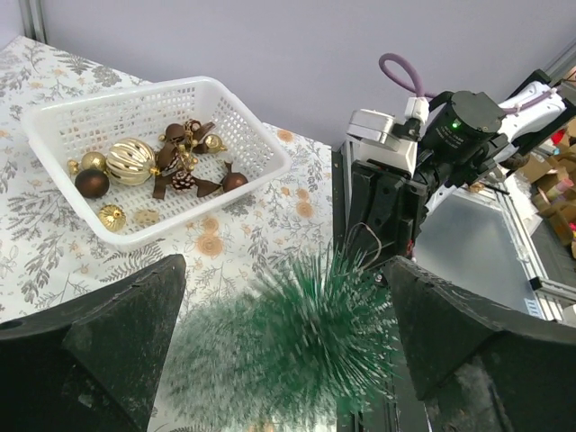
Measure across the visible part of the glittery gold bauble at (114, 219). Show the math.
Actual size ≈ 4.0 cm
Opposite edges: (102, 207), (122, 227)
Size in pixels = sqrt((122 - 102)^2 + (227 - 207)^2) = 28 px
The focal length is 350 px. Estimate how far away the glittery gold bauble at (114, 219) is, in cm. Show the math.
Depth = focal length * actual size / size in pixels = 350 * 4.0 / 28 = 50.0 cm
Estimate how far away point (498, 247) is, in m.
0.911
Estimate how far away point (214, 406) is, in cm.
45.6
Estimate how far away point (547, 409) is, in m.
0.061
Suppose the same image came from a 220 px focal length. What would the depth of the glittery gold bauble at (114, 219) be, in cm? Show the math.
Depth = focal length * actual size / size in pixels = 220 * 4.0 / 28 = 31.4 cm
